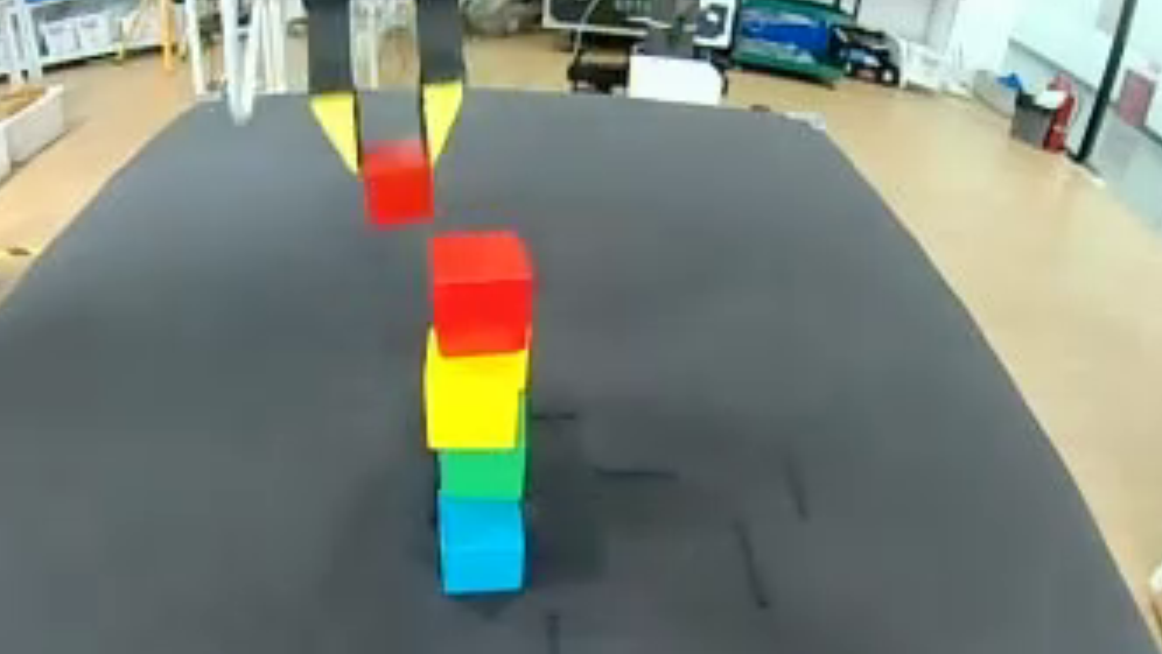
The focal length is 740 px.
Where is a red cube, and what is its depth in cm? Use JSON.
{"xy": [481, 271], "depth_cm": 22.7}
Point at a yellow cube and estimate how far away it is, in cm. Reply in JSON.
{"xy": [474, 393], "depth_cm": 24.0}
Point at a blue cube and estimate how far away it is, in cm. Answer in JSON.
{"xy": [481, 533], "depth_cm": 26.5}
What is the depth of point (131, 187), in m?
0.526
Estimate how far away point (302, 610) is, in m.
0.268
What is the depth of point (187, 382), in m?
0.358
